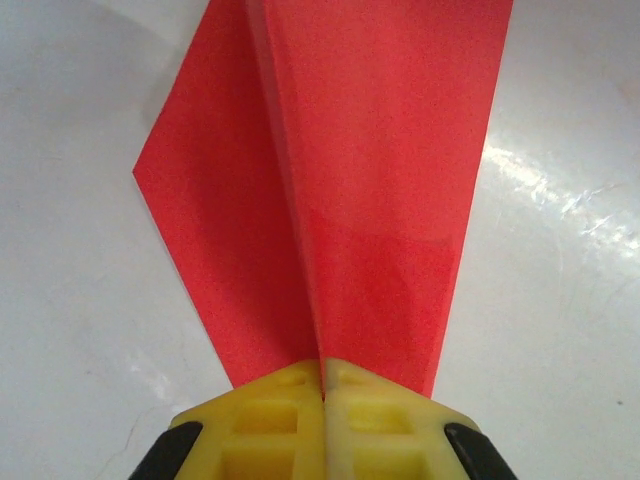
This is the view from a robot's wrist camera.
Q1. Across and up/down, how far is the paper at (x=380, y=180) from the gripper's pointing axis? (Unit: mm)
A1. Right 15 mm, up 38 mm

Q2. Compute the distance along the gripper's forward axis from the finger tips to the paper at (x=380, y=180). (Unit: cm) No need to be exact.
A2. ~4 cm

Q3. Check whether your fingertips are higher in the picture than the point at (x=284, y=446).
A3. Yes

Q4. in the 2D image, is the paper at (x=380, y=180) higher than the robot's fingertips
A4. Yes

